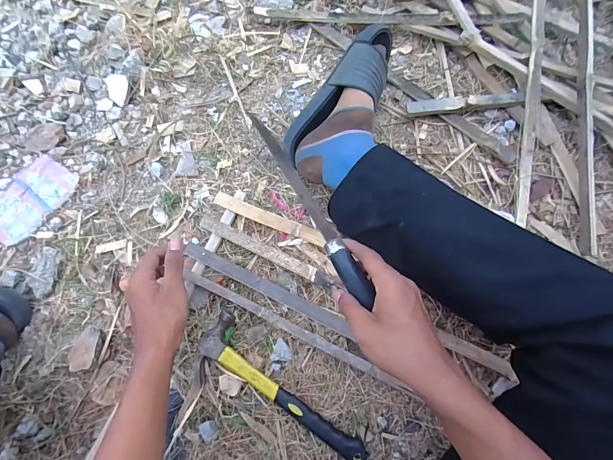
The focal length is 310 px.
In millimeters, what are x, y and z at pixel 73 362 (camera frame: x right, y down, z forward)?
(-324, 184, 434)

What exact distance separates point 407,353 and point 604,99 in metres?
0.596

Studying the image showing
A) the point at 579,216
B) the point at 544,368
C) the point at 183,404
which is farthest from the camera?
the point at 579,216

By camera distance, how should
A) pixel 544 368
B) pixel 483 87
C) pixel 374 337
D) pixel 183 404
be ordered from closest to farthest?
pixel 374 337
pixel 544 368
pixel 183 404
pixel 483 87

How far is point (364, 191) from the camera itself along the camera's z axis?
0.425m

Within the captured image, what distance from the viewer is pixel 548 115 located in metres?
0.548

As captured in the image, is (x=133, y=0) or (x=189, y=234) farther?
(x=133, y=0)

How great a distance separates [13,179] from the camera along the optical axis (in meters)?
0.547

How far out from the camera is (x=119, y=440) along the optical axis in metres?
0.266

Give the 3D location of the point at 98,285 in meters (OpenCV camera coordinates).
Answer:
(-0.327, 0.088, 0.491)

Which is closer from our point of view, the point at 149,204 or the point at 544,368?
the point at 544,368

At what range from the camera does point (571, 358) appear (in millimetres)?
291

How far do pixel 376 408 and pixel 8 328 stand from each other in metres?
0.550

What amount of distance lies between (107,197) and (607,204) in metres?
0.848

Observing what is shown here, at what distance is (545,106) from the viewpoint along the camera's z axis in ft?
1.803

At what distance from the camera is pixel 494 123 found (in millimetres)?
551

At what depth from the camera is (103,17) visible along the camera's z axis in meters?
0.623

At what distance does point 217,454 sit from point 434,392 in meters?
0.338

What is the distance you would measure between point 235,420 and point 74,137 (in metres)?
0.567

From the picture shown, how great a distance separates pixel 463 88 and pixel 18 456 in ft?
2.920

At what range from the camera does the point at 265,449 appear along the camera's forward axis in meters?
0.414

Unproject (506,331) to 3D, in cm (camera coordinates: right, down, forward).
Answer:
(21.5, 11.0, 33.6)

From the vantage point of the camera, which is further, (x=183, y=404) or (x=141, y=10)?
(x=141, y=10)
